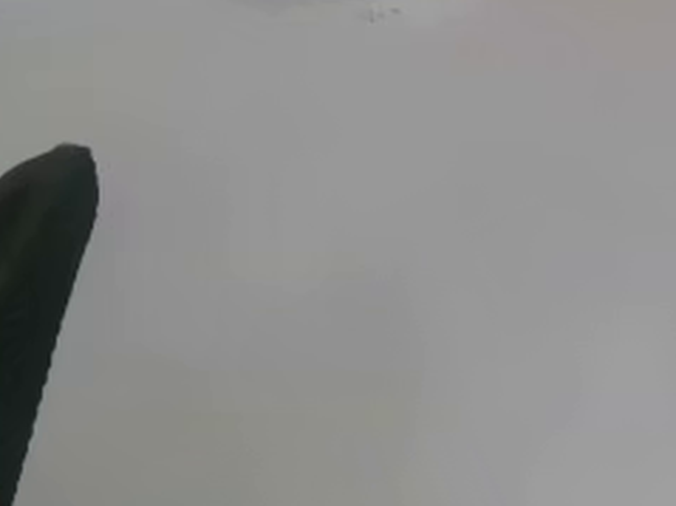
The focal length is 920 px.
Operator: Quick sanity check: pixel <26, 202> more than 20 centimeters out from the camera? Yes or no?
Robot: no
Operator: Quick sanity check: pixel <156, 38> more than 21 centimeters out from the camera? Yes or no?
Robot: yes
Operator: Quick sanity check: pixel <649, 204> more than 20 centimeters out from the camera? Yes or no?
Robot: yes
